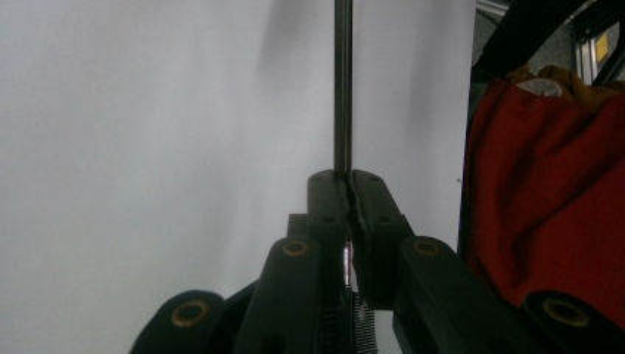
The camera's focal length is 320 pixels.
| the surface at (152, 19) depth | 18.3 cm. |
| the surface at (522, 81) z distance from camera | 41.5 cm. |
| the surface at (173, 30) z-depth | 18.3 cm. |
